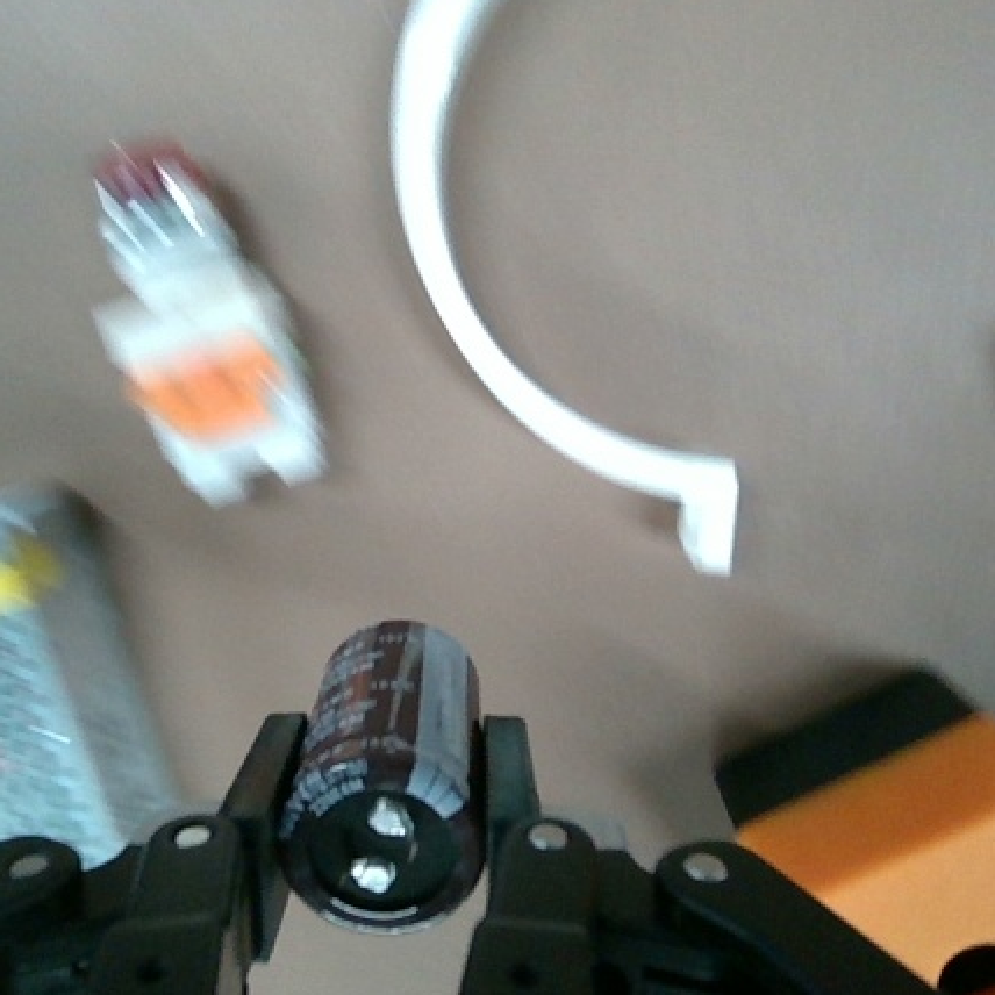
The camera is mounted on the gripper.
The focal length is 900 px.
(1) The small black cylindrical capacitor, length end to end? Tell me briefly.
Solution: At full length, the small black cylindrical capacitor measures close to 2.0 inches.
(2) Determine whether the small black cylindrical capacitor is narrower than 1.6 inches.
Solution: yes
